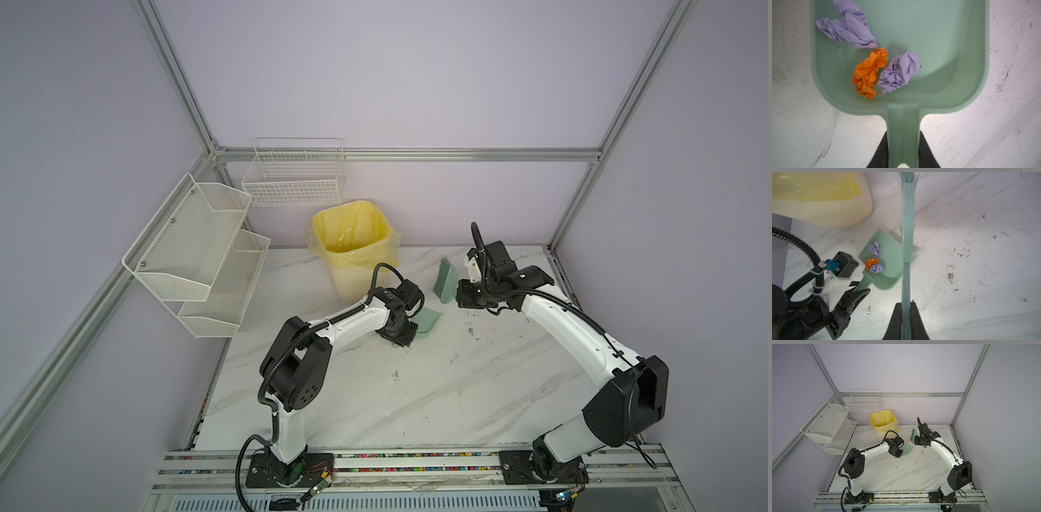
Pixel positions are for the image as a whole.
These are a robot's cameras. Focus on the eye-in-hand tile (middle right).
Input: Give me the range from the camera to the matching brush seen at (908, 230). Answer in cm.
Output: Close to 8.8 cm.
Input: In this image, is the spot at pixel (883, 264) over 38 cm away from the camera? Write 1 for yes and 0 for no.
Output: 0
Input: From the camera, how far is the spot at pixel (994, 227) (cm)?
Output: I'd estimate 24.1 cm.
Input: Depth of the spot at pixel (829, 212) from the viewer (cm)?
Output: It's about 24.5 cm away.
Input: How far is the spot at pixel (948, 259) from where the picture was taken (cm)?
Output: Depth: 26.6 cm.
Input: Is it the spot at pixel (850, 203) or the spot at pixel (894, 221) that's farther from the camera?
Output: The spot at pixel (894, 221) is more distant.
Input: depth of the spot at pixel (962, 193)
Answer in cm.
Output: Maybe 26.3 cm.
